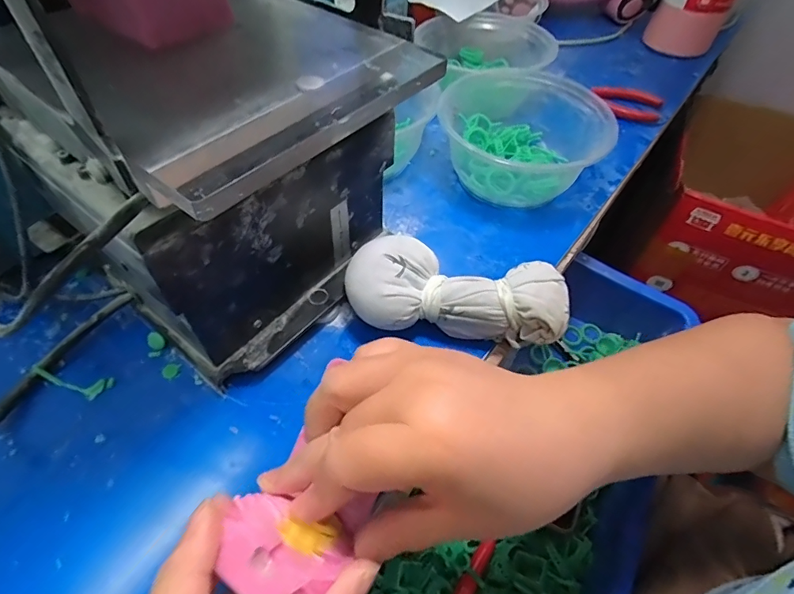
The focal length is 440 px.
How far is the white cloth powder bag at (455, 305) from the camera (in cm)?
28.1
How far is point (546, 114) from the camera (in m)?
0.34
